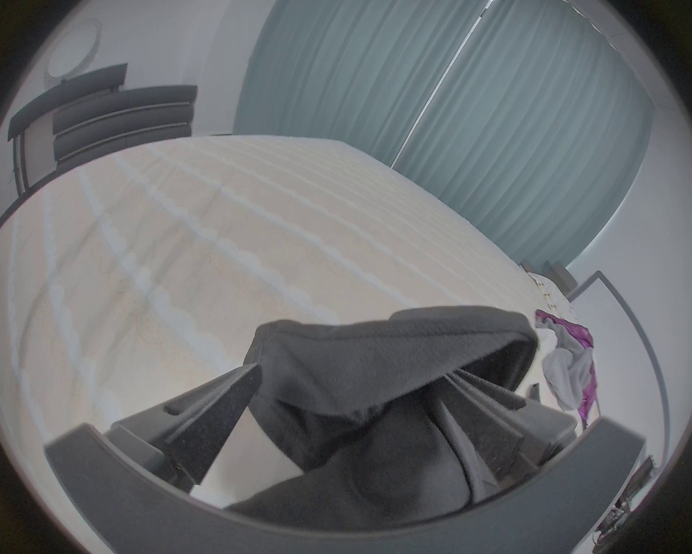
Please tell me the depth of pixel (288, 145) as seen from the camera. 49.8 centimetres
What's the z-distance of pixel (218, 366) from the camera? 9.7 centimetres
Estimate depth: pixel (369, 278). 21.3 centimetres
Give the depth of pixel (373, 220) relative to the camera. 32.6 centimetres
what is distance of pixel (214, 267) to the camera 13.9 centimetres
Distance of pixel (233, 316) from camera < 5 centimetres? no
How far is pixel (288, 255) from me, looking through this camera? 18.5 centimetres
